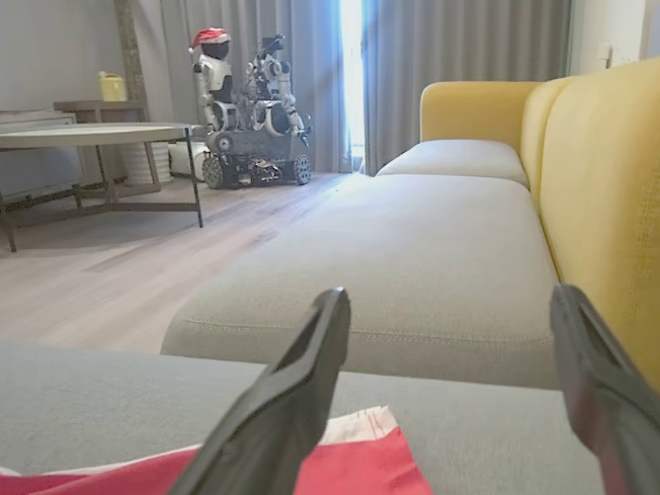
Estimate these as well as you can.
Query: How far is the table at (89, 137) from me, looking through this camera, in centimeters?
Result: It's roughly 217.9 centimeters from the lens.
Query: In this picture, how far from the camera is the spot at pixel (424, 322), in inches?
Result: The camera is 24.4 inches from the spot at pixel (424, 322).
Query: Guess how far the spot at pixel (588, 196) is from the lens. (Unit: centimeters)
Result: Depth: 64.2 centimeters.
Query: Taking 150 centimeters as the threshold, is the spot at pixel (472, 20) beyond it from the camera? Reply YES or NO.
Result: YES
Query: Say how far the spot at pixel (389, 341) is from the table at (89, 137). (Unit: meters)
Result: My estimate is 1.924 meters.
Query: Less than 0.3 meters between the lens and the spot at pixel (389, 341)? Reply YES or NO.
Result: NO
